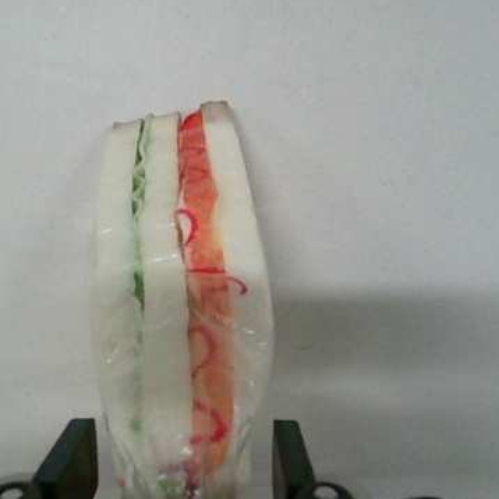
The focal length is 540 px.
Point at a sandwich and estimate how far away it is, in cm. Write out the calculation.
Position in the image: (181, 305)
Endpoints: (96, 362), (272, 340)
Apparent size = √((272 − 96)² + (362 − 340)²) = 177 px
True size ≈ 5.1 cm
Distance from the camera = focal length × true size ÷ apparent size = 540 × 5.1 ÷ 177 = 15.6 cm
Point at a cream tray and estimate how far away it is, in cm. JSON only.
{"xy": [446, 138], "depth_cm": 21.6}
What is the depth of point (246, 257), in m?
0.171
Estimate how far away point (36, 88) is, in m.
0.211
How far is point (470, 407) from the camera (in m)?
0.232
